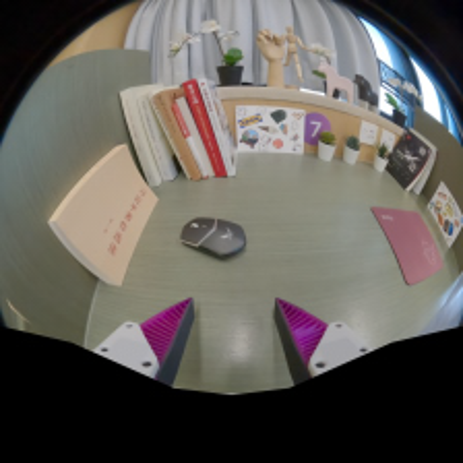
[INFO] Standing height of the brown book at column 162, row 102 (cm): 22.0
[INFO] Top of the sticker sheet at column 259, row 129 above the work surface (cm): 13.8
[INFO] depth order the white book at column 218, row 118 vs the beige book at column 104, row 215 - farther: white book
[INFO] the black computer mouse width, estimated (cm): 5.6
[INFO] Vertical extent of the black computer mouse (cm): 3.2
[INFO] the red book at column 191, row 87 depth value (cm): 26.1
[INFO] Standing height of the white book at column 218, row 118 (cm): 22.8
